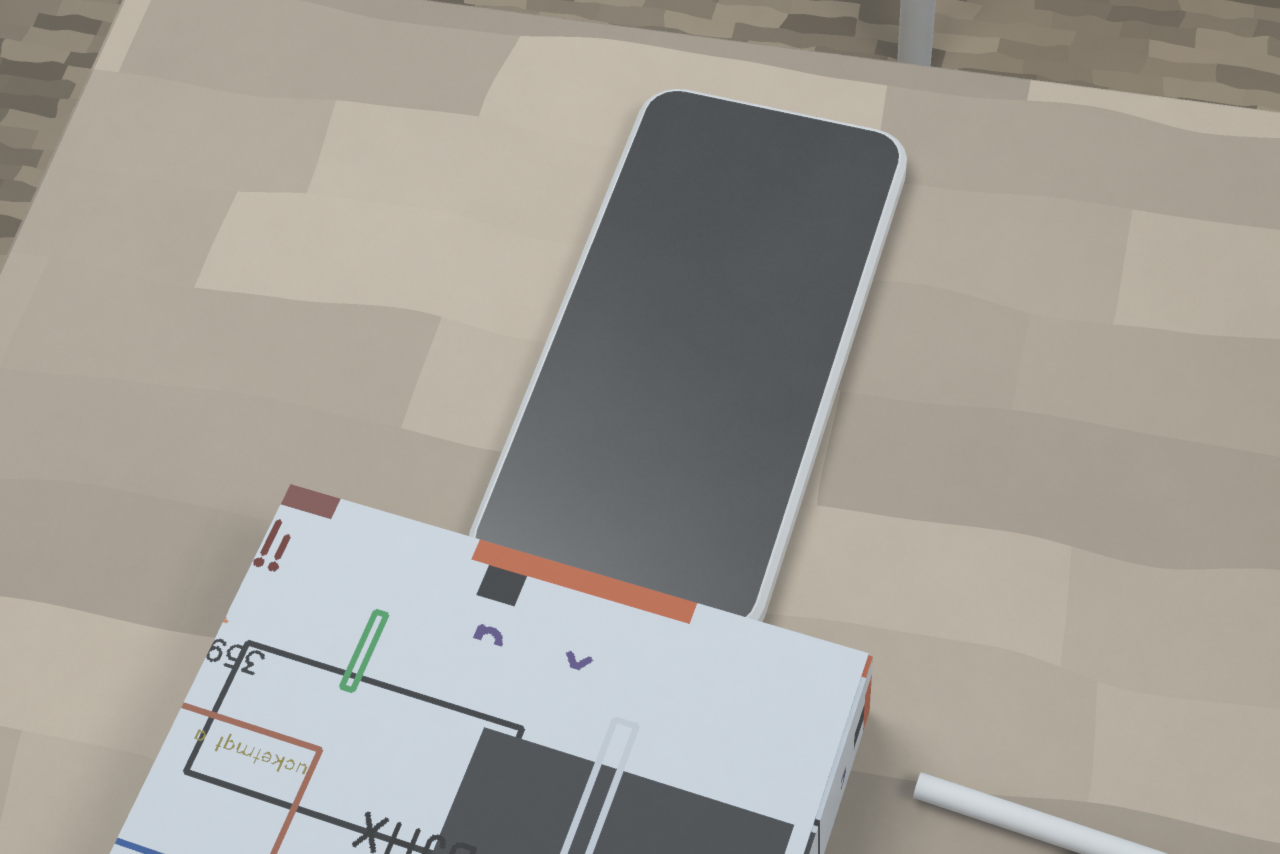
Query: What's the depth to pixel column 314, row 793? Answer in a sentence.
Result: The estimated depth of pixel column 314, row 793 from the camera is 42.5 centimeters.
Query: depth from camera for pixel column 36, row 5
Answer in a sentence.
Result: The camera depth at pixel column 36, row 5 is 184.1 centimeters.
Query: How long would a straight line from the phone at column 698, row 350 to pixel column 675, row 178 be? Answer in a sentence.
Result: As the crow flies, the phone at column 698, row 350 to pixel column 675, row 178 is 5.2 centimeters.
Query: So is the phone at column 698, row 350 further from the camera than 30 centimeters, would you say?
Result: yes
